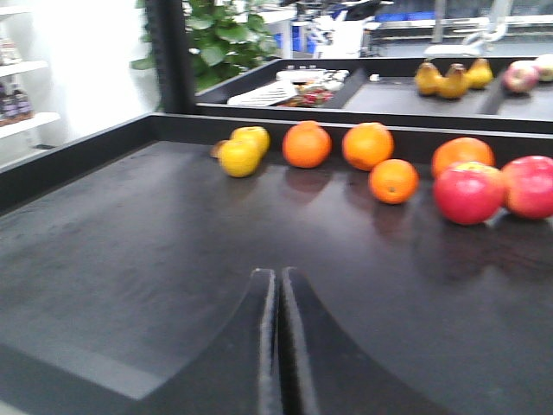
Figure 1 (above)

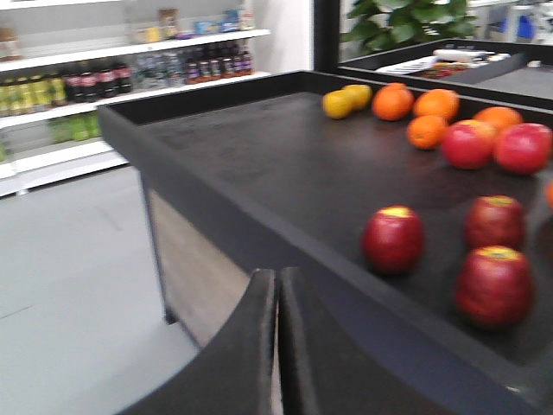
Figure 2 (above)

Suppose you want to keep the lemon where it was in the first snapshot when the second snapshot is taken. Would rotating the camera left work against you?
yes

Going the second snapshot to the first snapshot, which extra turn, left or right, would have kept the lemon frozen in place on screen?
left

